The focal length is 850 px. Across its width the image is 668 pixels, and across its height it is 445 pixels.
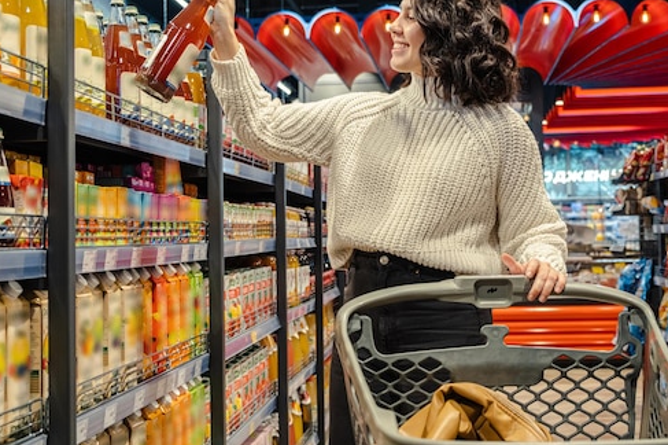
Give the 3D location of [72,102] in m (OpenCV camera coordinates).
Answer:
(-0.54, -0.25, 1.75)

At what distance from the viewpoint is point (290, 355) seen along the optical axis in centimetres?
426

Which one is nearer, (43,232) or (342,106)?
(43,232)

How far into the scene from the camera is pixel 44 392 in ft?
5.80

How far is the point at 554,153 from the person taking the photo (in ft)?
67.0

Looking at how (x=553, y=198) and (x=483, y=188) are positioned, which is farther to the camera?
(x=553, y=198)

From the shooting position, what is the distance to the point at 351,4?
47.8ft

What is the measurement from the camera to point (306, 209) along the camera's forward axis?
16.1ft

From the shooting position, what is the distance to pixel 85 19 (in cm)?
221

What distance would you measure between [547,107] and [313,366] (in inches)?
579

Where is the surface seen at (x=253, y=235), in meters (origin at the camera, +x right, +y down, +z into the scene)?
(-0.33, 0.05, 3.49)

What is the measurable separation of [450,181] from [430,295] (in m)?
0.49

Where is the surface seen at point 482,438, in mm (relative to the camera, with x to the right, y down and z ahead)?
(243, 354, 1403)

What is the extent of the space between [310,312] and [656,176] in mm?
3024

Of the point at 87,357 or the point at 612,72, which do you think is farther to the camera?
the point at 612,72

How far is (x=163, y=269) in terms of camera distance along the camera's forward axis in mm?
2554

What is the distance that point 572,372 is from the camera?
6971mm

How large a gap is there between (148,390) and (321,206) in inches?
115

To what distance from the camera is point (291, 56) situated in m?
8.41

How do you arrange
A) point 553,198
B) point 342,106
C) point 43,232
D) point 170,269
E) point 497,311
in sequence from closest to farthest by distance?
point 43,232
point 342,106
point 170,269
point 497,311
point 553,198

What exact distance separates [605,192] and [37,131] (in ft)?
63.6

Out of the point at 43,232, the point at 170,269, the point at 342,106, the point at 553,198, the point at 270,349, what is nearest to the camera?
the point at 43,232

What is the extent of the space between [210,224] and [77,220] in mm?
894
